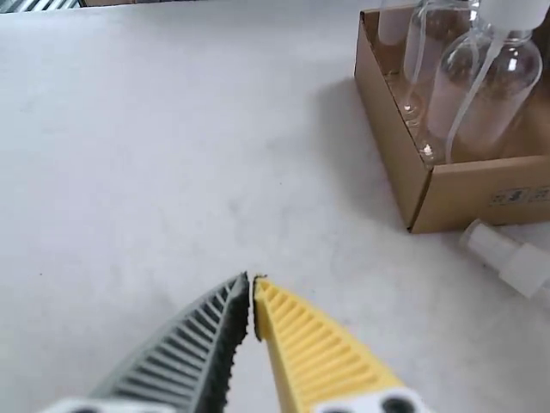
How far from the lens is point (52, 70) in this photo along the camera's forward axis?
44.5cm

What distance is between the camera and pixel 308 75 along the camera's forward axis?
1.290 ft

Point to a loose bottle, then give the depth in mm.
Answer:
[507, 251], 242 mm

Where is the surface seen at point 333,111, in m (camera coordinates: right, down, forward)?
(0.053, -0.090, 0.357)

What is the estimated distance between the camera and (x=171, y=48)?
0.449 meters

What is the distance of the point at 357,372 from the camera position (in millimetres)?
89

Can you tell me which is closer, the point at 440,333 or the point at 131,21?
the point at 440,333

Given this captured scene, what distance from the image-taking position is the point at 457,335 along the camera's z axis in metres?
0.228

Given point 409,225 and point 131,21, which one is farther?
point 131,21

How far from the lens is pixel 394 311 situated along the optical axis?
0.240 metres

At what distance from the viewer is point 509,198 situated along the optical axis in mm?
254

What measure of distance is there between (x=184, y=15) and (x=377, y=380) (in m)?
0.516

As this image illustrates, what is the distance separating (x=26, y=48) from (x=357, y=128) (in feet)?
1.401

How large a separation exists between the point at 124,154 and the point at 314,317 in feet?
0.950

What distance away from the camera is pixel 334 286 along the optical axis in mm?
253

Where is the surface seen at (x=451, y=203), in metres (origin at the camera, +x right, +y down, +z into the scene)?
(0.114, -0.004, 0.252)

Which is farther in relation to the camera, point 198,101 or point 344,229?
point 198,101

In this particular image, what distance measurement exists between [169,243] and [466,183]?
20.4cm
